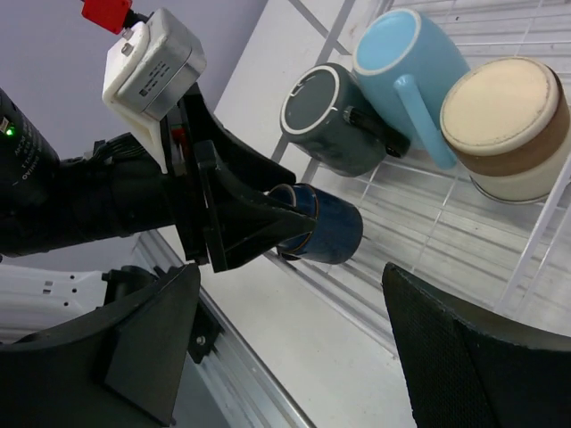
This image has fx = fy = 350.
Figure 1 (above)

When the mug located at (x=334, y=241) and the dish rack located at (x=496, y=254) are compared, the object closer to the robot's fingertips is the mug.
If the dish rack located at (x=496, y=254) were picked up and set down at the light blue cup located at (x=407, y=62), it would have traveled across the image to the left.
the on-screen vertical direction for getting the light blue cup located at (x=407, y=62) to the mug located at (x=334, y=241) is down
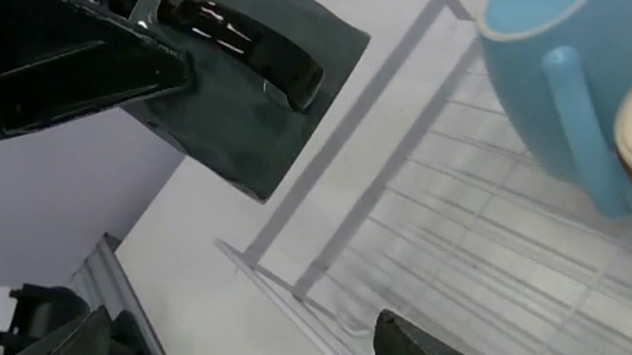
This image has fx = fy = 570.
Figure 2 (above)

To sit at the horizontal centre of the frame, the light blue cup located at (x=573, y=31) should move left.
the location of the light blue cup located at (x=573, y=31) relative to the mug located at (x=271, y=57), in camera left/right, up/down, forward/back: 13 cm right, 2 cm up and 3 cm forward
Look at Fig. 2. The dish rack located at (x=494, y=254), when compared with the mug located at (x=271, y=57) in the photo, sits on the right.
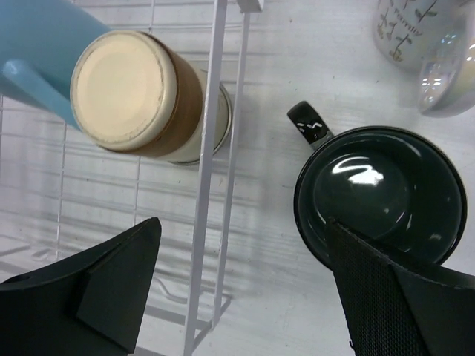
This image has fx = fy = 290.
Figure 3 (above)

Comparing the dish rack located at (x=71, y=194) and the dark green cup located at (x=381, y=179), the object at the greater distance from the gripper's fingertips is the dish rack.
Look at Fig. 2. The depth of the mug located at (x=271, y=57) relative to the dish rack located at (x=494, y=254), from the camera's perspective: closer.
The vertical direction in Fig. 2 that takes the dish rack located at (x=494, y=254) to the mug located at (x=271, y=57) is up.
